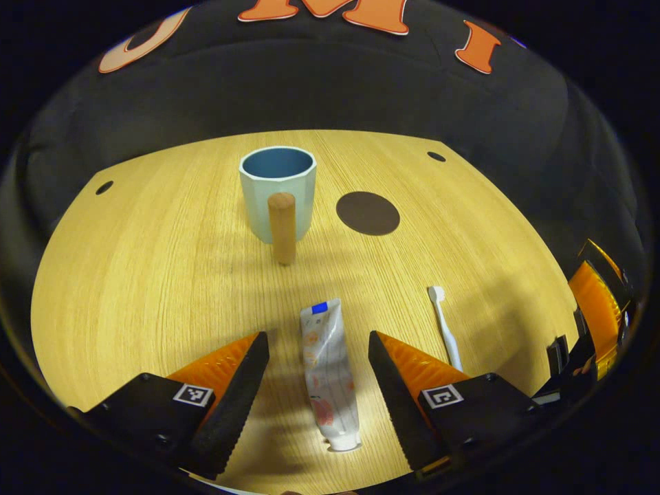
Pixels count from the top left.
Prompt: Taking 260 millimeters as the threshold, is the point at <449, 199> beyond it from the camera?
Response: Yes

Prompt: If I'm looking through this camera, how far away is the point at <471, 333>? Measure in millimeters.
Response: 192 millimeters

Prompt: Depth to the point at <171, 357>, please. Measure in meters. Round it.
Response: 0.14 meters

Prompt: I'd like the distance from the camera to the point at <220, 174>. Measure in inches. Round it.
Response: 13 inches

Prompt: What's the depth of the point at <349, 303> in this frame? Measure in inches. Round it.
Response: 8 inches

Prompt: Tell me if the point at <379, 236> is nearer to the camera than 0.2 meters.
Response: No

